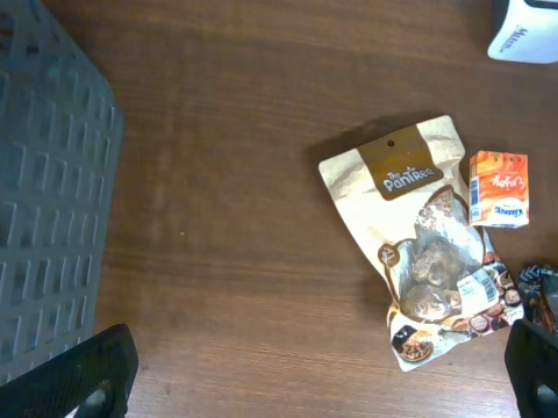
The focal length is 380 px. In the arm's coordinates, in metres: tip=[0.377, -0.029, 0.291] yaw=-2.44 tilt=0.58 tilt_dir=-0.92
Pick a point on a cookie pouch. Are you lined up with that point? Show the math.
Cookie pouch: at (394, 180)
Where the gripper would land: (311, 278)
Error right in the image ≈ 0.079 m
Error up in the image ≈ 0.097 m
Image right, in the arm's axes = (cos(yaw), sin(yaw)) = (cos(-2.44), sin(-2.44)) = (-0.764, -0.645)
Image up, in the arm's axes = (-sin(yaw), cos(yaw)) = (0.645, -0.764)
Move = error right × image right + error up × image up = 0.079 × (-0.764, -0.645) + 0.097 × (0.645, -0.764) = (0.002, -0.125) m
Target = tip + move = (0.377, -0.029) + (0.002, -0.125) = (0.379, -0.154) m
Length of the move = √(0.002² + (-0.125)²) = 0.125 m
Lined up (within 0.02 m)? 0.125 ≥ 0.02, so no
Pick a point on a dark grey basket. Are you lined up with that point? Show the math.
Dark grey basket: at (35, 114)
Where the gripper would land: (311, 278)
Error right in the image ≈ -0.188 m
Error up in the image ≈ 0.115 m
Image right, in the arm's axes = (cos(yaw), sin(yaw)) = (cos(-2.44), sin(-2.44)) = (-0.764, -0.645)
Image up, in the arm's axes = (-sin(yaw), cos(yaw)) = (0.645, -0.764)
Move = error right × image right + error up × image up = -0.188 × (-0.764, -0.645) + 0.115 × (0.645, -0.764) = (0.218, 0.033) m
Target = tip + move = (0.377, -0.029) + (0.218, 0.033) = (0.595, 0.004) m
Length of the move = √(0.218² + 0.033²) = 0.220 m
Lined up (within 0.02 m)? 0.220 ≥ 0.02, so no
